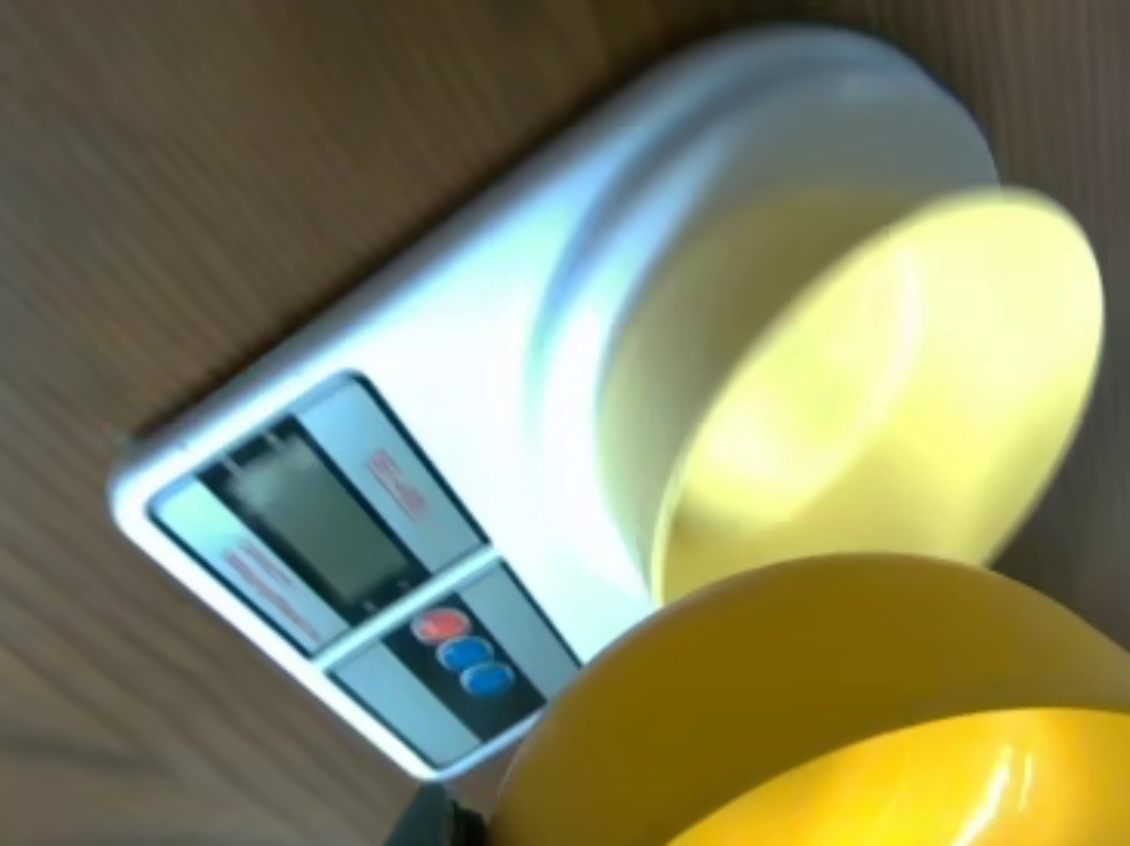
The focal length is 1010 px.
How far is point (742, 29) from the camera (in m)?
0.234
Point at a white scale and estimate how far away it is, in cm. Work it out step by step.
Location: (365, 498)
Opposite edges: (264, 650), (901, 56)
Span in pixels = √((901 - 264)² + (650 - 56)²) = 871 px
Actual span ≈ 20.6 cm
Depth = focal length · actual span / span in pixels = 1010 · 20.6 / 871 = 23.9 cm
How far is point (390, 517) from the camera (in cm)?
23.7
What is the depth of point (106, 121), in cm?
18.1
